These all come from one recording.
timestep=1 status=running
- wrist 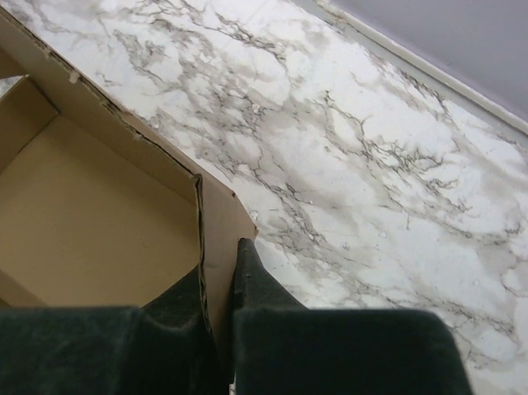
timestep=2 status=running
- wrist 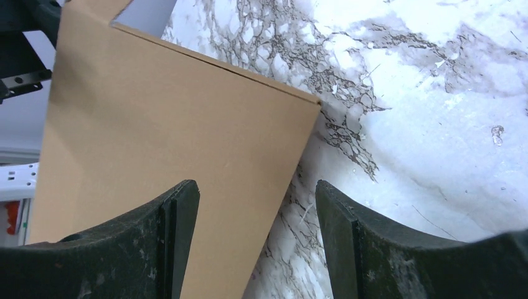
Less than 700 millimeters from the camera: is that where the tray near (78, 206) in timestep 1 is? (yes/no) yes
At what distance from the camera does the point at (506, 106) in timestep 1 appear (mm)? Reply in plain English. Its depth is about 421 millimeters.
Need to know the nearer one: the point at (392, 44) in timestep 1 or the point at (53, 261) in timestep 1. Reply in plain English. It's the point at (53, 261) in timestep 1.
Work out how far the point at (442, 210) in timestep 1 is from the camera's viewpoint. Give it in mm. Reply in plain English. It's roughly 381 millimeters from the lens.
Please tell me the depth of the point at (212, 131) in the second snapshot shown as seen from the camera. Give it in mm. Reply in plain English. Close to 226 millimeters.
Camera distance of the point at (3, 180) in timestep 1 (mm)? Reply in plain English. The point at (3, 180) in timestep 1 sits about 343 millimeters away.
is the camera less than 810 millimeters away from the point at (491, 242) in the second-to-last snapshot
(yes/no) yes
